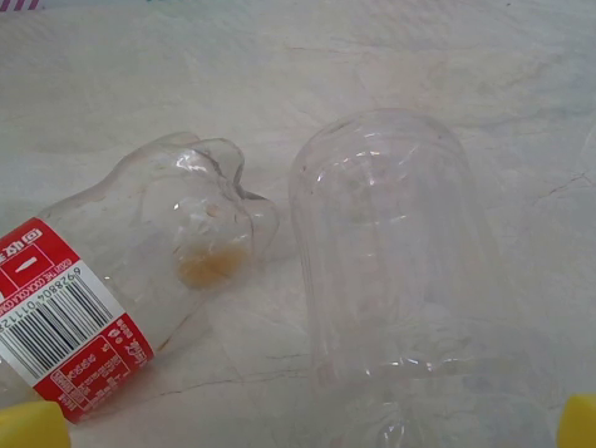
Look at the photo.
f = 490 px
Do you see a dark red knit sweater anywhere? nope
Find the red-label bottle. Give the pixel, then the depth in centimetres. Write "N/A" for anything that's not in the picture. <95, 293>, 14.0 cm
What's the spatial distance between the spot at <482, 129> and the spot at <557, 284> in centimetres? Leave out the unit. 10.1
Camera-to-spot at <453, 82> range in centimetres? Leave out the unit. 29.6
